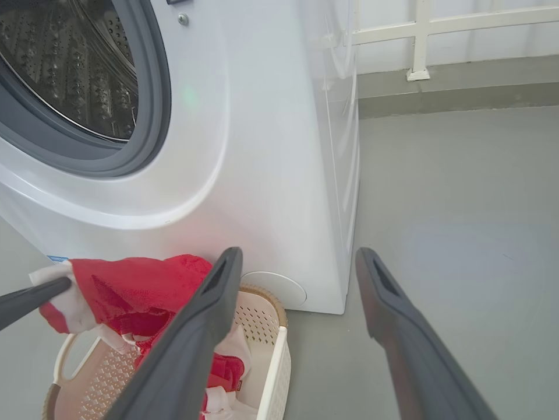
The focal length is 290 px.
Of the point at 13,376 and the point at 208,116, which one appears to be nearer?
the point at 208,116

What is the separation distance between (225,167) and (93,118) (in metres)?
0.378

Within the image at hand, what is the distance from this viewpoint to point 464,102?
0.764m

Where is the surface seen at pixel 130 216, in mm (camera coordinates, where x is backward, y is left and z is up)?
(-394, 203, -9)

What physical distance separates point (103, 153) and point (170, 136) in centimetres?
14.7

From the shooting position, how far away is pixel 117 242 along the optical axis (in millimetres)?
426

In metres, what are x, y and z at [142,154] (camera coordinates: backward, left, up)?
(-0.314, 0.148, 0.060)

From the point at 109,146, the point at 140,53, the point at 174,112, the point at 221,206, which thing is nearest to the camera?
the point at 140,53

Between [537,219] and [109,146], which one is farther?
[537,219]

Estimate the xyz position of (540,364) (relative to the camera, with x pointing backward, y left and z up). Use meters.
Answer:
(-0.329, -0.323, -0.192)

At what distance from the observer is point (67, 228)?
0.433 metres

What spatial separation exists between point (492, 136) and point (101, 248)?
87.6 cm

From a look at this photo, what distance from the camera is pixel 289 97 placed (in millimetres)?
210

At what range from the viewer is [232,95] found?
0.734 ft

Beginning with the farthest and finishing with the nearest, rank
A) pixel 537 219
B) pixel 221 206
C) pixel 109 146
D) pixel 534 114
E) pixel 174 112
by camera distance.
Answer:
pixel 534 114, pixel 537 219, pixel 109 146, pixel 221 206, pixel 174 112

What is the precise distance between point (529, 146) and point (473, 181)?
0.616 ft

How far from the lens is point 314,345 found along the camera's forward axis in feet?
1.348

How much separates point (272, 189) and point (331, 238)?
0.281 feet

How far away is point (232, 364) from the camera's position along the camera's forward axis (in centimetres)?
37.1

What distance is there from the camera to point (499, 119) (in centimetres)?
71.8

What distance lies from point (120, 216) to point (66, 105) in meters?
0.238

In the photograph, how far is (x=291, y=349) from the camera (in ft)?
1.359

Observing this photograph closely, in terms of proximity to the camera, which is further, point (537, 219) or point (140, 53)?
point (537, 219)
